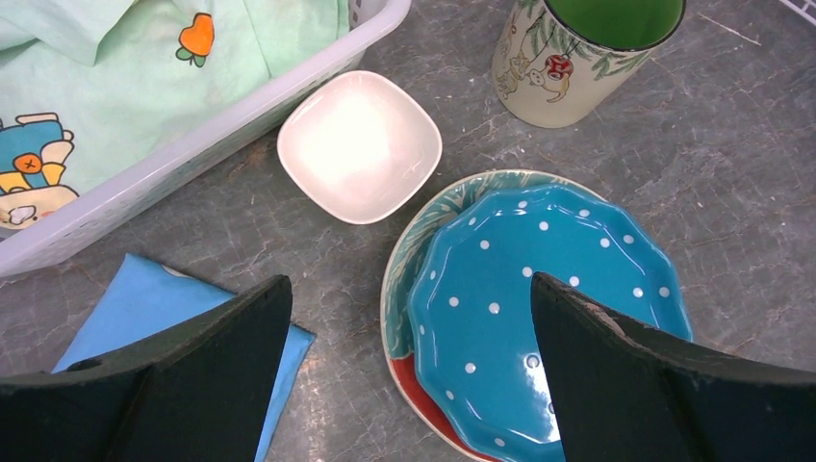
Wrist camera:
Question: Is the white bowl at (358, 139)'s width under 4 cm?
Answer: Nope

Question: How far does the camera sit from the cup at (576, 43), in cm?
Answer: 25.9 cm

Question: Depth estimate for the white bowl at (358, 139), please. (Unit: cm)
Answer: 32.2 cm

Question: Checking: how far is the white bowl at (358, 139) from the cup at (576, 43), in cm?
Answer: 16.5 cm

